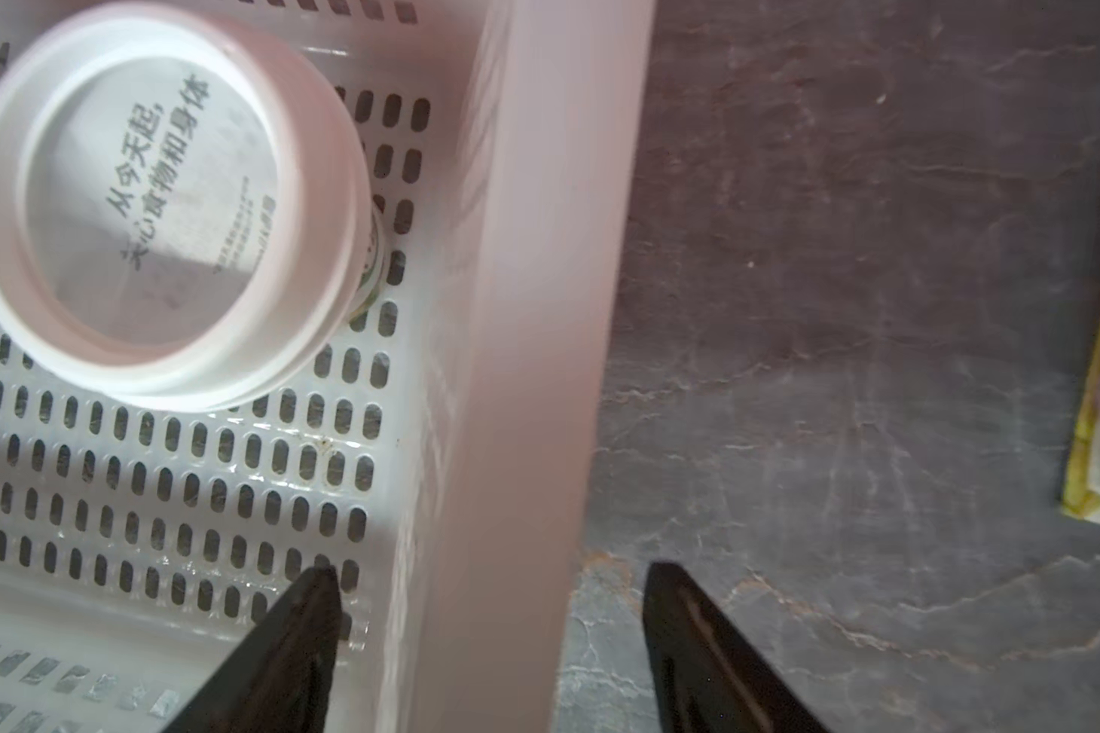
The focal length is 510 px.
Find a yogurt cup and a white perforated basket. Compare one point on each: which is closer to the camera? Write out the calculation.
Yogurt cup: at (174, 228), depth ≈ 10.1 cm
White perforated basket: at (34, 545), depth ≈ 17.6 cm
Compare the depths: 10.1 < 17.6
Closer: yogurt cup
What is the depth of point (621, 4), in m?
0.06
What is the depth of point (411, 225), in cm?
16.7
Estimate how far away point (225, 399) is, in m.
0.10
